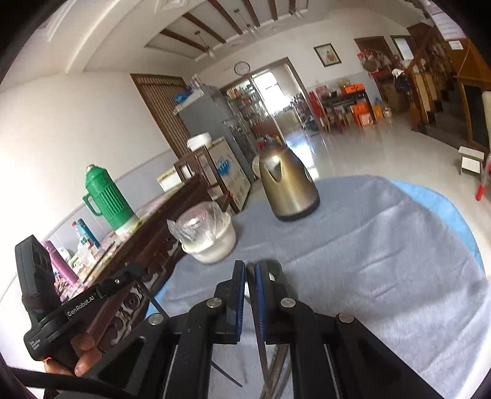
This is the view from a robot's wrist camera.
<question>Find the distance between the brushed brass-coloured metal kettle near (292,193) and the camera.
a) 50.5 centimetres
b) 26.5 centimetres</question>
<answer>a</answer>
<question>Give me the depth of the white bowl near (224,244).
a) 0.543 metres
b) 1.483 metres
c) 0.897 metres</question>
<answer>a</answer>
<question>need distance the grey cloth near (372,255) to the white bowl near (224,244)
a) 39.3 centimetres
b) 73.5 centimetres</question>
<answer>a</answer>
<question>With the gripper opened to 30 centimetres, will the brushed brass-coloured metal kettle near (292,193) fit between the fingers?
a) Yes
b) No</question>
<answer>a</answer>
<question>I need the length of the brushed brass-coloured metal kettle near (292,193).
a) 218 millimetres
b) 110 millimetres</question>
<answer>a</answer>
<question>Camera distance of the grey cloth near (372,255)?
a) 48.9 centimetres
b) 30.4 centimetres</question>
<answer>b</answer>
